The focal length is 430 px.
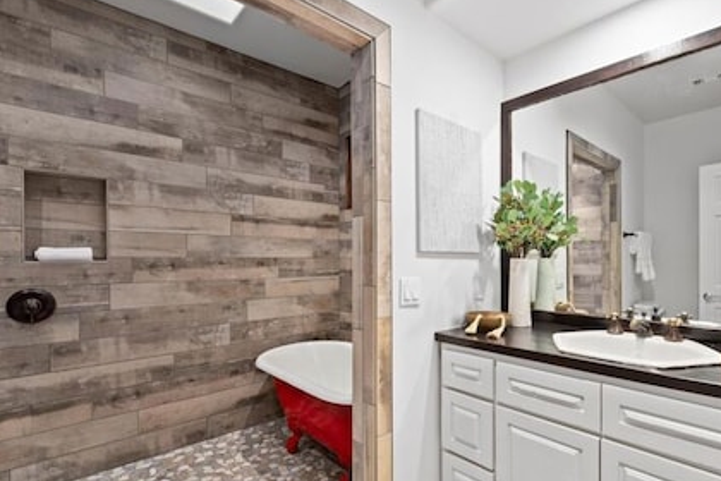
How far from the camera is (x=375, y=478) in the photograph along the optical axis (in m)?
1.68

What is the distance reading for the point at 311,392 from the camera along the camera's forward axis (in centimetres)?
225

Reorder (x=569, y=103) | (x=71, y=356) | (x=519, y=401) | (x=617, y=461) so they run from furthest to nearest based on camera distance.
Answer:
(x=71, y=356)
(x=569, y=103)
(x=519, y=401)
(x=617, y=461)

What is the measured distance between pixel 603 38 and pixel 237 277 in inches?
101

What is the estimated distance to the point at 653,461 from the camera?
1165 millimetres

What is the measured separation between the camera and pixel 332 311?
3.59 meters

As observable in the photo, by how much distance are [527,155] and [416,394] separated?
1.36 metres

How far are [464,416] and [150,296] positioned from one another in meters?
1.97

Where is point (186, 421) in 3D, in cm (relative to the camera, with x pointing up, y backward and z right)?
(-115, -281, -107)

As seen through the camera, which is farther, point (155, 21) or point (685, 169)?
point (155, 21)

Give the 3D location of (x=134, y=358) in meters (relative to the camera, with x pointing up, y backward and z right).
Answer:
(-0.70, -2.64, -1.28)

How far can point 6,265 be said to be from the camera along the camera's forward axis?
90.4 inches

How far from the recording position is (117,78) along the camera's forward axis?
2.65 m

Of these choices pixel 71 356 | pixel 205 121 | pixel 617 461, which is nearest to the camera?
pixel 617 461

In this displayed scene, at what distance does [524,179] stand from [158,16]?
2319 mm

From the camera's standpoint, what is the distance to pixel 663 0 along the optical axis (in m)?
1.69

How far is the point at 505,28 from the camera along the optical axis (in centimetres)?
207

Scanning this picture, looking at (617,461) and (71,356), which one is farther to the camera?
(71,356)

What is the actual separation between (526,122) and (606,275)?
0.91m

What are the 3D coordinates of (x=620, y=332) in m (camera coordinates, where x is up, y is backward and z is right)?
(-0.40, -1.69, 1.12)

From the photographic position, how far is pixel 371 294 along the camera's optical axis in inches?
67.7

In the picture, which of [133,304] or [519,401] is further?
[133,304]

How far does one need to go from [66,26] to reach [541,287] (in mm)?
2846
